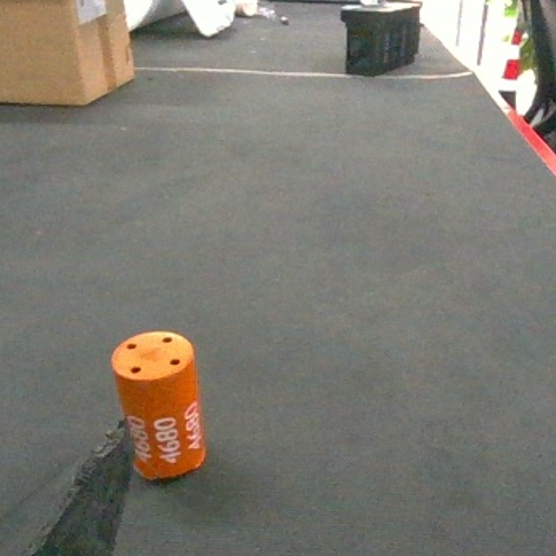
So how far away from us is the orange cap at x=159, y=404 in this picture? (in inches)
13.7
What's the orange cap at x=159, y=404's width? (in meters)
0.043
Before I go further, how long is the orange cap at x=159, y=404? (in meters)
0.087
